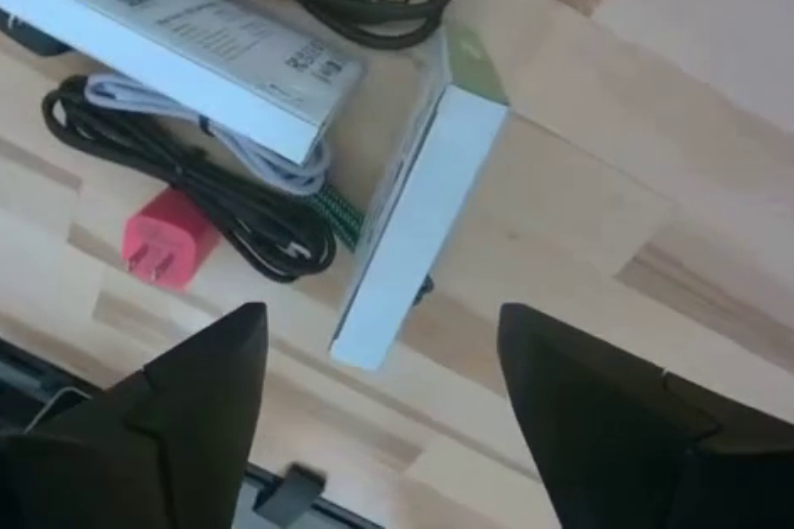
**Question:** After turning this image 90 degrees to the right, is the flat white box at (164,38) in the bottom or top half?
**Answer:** top

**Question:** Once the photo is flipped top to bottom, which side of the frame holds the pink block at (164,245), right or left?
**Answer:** left

